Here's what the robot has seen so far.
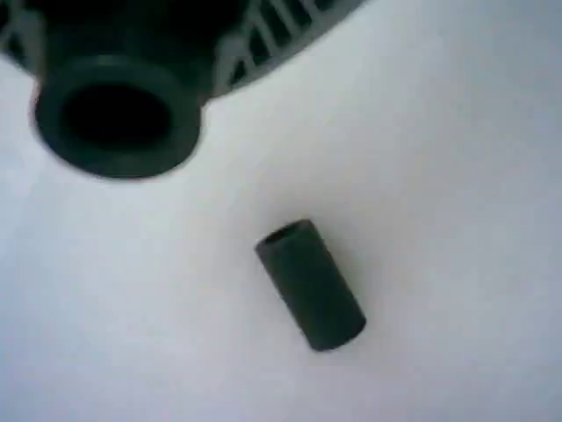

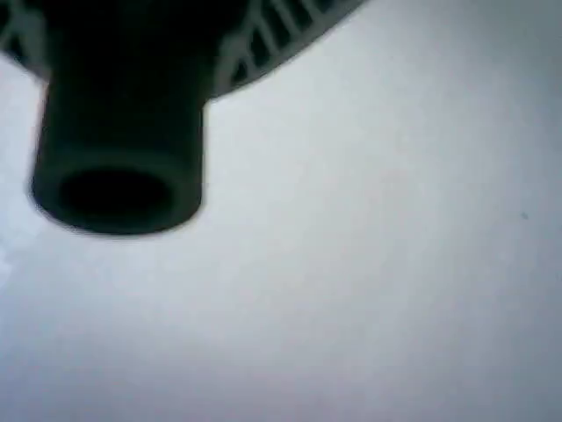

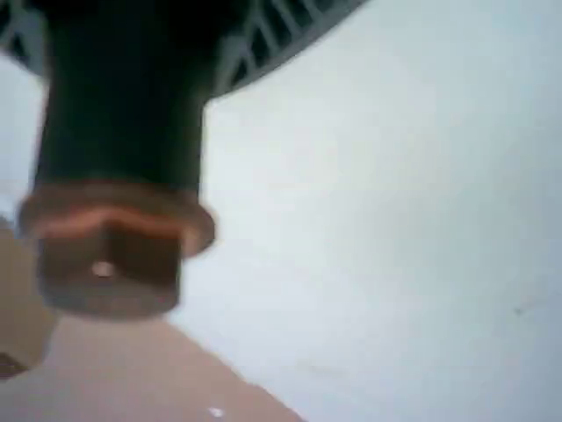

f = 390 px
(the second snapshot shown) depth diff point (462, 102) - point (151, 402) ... -6.1 cm.
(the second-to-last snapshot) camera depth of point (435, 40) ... 16.9 cm.
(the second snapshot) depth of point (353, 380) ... 23.6 cm.
